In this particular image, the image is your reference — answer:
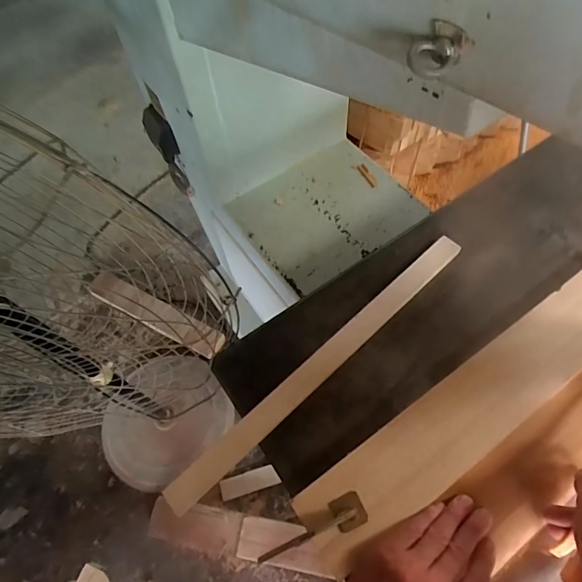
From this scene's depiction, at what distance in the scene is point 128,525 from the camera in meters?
1.28

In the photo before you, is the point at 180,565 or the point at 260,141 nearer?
the point at 260,141

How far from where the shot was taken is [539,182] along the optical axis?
60.3 centimetres

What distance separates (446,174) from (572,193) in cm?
94.3

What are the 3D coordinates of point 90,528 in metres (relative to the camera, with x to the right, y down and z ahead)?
(-0.635, 0.752, 1.285)

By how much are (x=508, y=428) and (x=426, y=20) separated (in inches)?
15.16

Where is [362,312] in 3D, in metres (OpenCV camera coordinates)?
(0.090, 0.027, 0.510)

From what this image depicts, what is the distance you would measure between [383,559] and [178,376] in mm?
1195

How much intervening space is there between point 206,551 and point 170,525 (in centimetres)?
14.0

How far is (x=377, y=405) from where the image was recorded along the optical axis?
469mm

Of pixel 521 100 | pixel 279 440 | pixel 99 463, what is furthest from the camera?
pixel 99 463

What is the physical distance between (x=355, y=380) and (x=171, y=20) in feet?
1.91

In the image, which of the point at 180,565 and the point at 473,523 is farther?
the point at 180,565

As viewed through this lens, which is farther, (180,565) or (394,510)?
(180,565)

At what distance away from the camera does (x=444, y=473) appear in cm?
40.2

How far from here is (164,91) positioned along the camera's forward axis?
82.7cm

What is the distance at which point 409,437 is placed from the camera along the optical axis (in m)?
0.42

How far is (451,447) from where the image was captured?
41.1 centimetres

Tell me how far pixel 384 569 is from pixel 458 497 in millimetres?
103

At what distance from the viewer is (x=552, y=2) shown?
251 millimetres

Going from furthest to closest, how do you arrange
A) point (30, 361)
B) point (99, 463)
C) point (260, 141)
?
point (99, 463) > point (260, 141) > point (30, 361)

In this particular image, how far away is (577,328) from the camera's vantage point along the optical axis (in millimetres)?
471

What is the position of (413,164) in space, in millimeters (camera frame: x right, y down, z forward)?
(413, -426, 1371)
